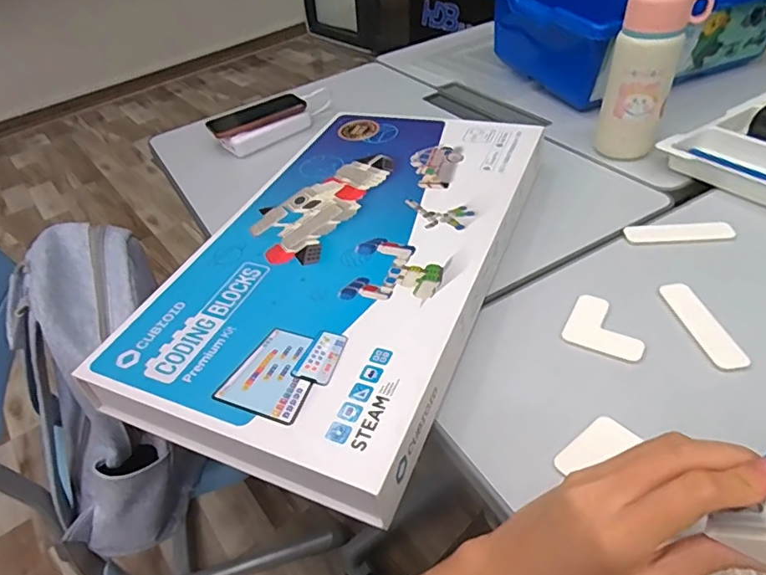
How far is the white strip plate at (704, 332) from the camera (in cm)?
48.8
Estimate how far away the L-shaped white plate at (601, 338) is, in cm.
50.3
